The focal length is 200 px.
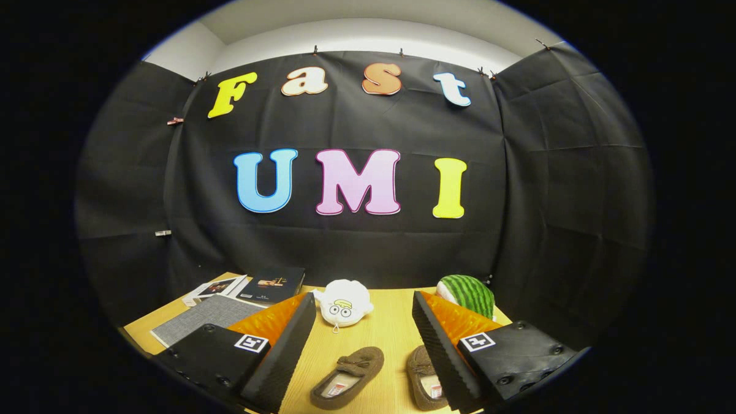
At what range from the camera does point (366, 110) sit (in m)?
0.779

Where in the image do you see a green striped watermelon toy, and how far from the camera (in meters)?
(468,295), 0.437 meters

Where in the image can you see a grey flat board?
(200, 318)

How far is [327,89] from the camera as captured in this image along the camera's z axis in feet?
2.461

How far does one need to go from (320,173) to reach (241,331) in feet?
2.564

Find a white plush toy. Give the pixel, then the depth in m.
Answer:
(343, 302), 0.488 m

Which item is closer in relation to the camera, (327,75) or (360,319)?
(360,319)

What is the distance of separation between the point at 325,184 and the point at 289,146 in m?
0.255

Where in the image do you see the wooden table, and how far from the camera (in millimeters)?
[387,334], 447 millimeters

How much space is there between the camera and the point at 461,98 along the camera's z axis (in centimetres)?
81.4

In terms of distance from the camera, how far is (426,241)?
2.855 ft

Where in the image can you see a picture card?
[216,287]

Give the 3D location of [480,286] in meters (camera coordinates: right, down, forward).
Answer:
(0.312, 0.250, 0.450)

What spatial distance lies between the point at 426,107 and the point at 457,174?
393mm

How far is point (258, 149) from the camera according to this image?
772 millimetres

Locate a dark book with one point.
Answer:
[272, 285]

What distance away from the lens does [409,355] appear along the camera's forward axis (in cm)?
34.6

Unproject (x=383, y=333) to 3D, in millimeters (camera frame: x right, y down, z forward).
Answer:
(42, 399, 449)

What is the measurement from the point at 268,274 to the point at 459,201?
876mm

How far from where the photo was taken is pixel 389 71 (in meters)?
0.758

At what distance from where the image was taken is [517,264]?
78.3 cm

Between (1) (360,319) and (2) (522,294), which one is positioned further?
(2) (522,294)
